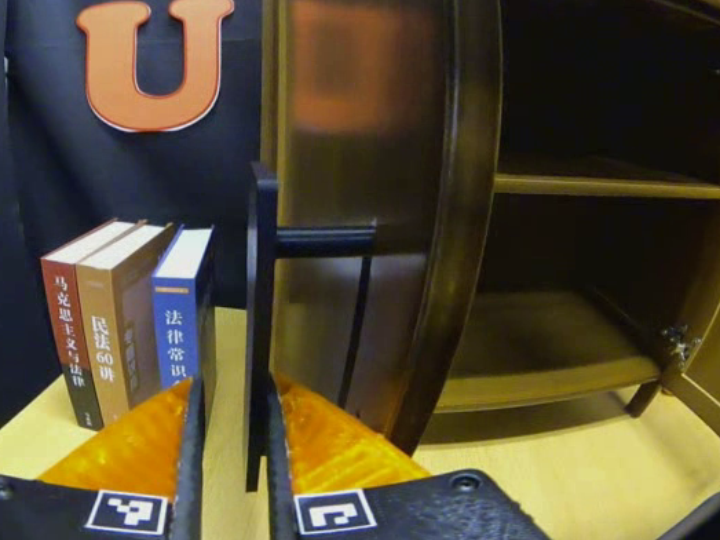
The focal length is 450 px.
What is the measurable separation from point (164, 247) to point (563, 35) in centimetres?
66.7

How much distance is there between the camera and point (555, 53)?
56.0 cm

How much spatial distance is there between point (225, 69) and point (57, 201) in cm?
47.5

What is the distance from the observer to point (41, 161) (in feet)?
2.260

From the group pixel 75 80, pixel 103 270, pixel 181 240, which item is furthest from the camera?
pixel 75 80

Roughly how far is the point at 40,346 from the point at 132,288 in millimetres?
604

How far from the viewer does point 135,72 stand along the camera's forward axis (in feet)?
2.182

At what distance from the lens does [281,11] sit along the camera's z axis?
28.1 cm

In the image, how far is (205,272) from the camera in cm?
45.4

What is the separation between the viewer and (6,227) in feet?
2.044

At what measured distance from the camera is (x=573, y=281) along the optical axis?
2.652 ft

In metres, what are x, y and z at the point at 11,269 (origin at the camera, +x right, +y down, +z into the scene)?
(-0.656, 0.032, 0.656)

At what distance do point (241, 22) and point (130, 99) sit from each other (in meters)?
0.275

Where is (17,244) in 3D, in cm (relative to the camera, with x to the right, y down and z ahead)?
(-64.5, -2.6, 65.7)

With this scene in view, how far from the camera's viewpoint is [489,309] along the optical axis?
0.736 m

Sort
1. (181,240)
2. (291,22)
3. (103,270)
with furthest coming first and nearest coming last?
1. (181,240)
2. (103,270)
3. (291,22)

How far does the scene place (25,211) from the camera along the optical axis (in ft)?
2.271

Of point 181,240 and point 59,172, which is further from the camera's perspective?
point 59,172

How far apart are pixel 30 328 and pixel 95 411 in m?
0.457

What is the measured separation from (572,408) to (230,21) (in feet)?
3.147

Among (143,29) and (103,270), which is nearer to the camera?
(103,270)

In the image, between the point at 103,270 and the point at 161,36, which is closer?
the point at 103,270

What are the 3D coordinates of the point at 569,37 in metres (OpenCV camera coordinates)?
(0.352, -0.365, 0.538)
